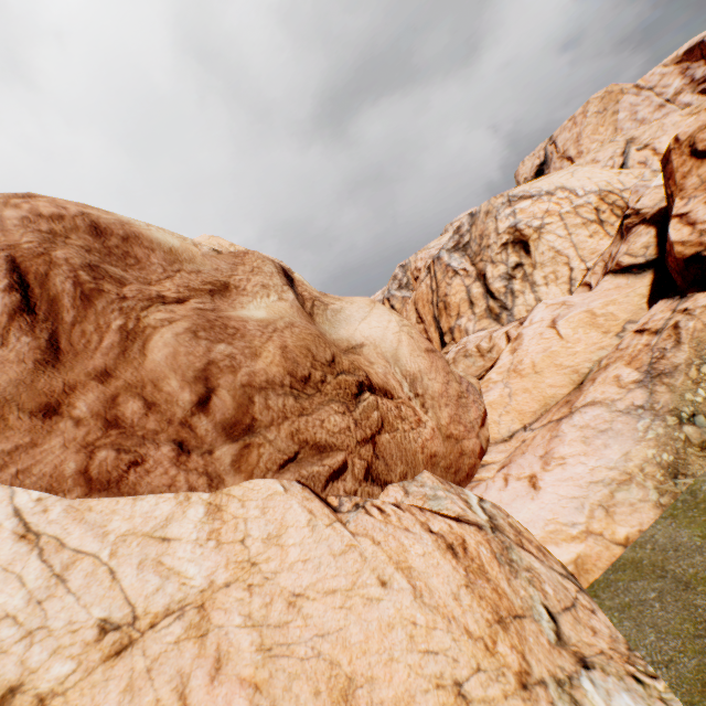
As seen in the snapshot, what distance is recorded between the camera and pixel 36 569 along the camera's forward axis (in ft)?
15.7

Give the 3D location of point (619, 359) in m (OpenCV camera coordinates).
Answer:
(8.45, 0.19, 11.20)

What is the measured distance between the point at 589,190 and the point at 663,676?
2720cm

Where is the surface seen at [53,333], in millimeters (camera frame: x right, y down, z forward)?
(-5512, -355, 6496)

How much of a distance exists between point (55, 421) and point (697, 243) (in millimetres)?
16029

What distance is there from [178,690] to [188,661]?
307 millimetres

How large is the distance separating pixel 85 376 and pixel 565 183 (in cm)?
3029

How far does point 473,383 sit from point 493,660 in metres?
11.4

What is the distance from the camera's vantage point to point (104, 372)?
261 inches

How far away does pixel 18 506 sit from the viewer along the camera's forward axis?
539 centimetres

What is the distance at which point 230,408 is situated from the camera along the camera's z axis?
7.35 meters

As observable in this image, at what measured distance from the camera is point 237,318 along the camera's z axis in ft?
29.9

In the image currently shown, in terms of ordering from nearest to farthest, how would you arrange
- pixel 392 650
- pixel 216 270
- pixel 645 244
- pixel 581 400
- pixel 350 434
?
pixel 392 650 < pixel 350 434 < pixel 216 270 < pixel 581 400 < pixel 645 244

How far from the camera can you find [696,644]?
5523 millimetres

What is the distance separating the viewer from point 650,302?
13055 mm

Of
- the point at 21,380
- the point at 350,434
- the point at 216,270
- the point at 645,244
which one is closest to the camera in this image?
the point at 21,380

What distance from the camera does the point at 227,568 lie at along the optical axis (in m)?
5.66

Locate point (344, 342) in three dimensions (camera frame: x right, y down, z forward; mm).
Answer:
(-265, -335, 11297)

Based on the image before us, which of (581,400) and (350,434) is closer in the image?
(350,434)

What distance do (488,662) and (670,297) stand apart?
39.8 feet

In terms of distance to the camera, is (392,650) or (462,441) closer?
(392,650)

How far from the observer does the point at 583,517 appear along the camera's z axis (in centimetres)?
844

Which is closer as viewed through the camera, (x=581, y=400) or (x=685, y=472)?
(x=685, y=472)
